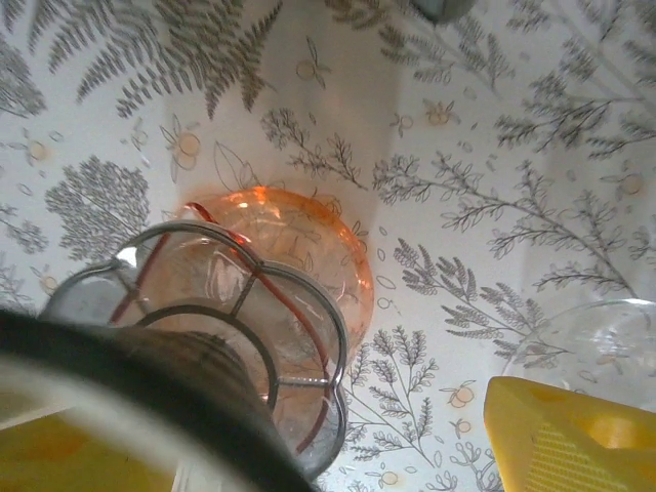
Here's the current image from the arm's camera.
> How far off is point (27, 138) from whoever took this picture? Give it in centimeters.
20.2 centimeters.
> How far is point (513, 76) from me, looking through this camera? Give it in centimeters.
Depth: 17.7 centimeters.
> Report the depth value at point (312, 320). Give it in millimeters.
I'd say 115 millimeters.
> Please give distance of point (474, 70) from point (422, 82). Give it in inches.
Roughly 0.9 inches in a straight line.
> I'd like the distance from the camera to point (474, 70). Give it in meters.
Somewhere near 0.178 meters.
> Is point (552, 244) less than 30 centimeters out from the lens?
Yes
